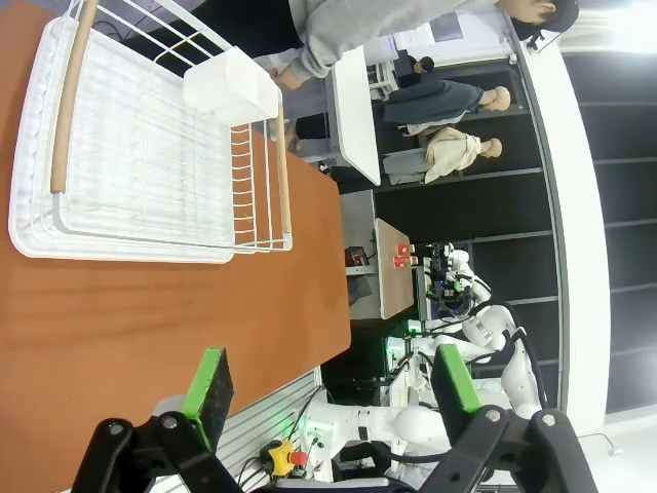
| camera range to the surface at <608, 150> | 3.7 m |
| camera range to the surface at <558, 274> | 4.1 m |
| camera range to the surface at <470, 243> | 4.6 m |
| camera range to the surface at <602, 158> | 3.8 m |
| camera range to the surface at <601, 466> | 2.7 m |
| camera range to the surface at <625, 260> | 3.6 m |
| the surface at <608, 150>–the surface at <558, 274> distance | 1.8 m |
